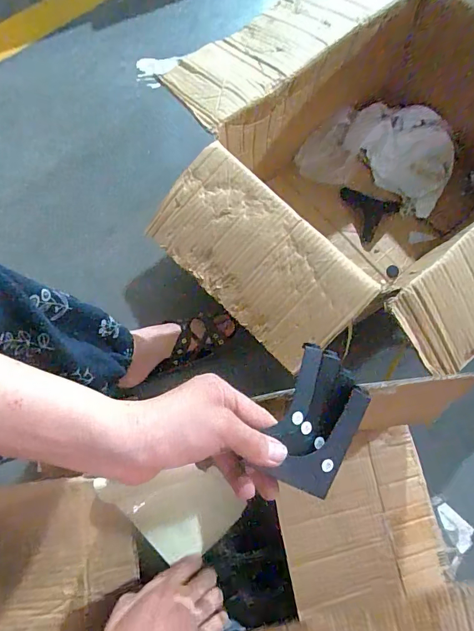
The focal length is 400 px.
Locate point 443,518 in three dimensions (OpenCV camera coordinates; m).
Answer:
(0.362, 0.355, 0.706)

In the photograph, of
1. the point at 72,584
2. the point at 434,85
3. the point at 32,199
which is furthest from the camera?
the point at 32,199

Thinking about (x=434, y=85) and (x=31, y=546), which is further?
(x=434, y=85)

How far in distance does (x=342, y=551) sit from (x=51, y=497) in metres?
0.36

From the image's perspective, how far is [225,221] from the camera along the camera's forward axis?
56.9cm

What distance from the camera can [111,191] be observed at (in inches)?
35.31

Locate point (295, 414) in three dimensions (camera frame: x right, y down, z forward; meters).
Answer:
(0.048, 0.082, 0.335)

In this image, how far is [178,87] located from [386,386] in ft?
1.81

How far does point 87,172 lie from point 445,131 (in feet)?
2.54

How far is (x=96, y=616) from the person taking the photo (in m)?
0.47

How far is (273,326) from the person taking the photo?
1.852 feet

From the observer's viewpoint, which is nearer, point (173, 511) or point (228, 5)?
point (173, 511)

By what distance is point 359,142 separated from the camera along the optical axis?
2.851 ft

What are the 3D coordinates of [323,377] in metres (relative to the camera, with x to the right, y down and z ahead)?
(0.075, 0.054, 0.348)

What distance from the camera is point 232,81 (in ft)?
1.98

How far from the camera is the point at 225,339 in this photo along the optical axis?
706 millimetres

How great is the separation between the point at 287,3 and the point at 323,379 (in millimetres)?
655

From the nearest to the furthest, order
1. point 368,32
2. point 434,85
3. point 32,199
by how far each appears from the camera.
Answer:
point 368,32
point 434,85
point 32,199

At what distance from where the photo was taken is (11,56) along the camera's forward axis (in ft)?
2.95

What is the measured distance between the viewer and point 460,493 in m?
0.73

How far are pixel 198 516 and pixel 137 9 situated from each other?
1.04 m

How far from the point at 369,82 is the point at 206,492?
0.78 metres
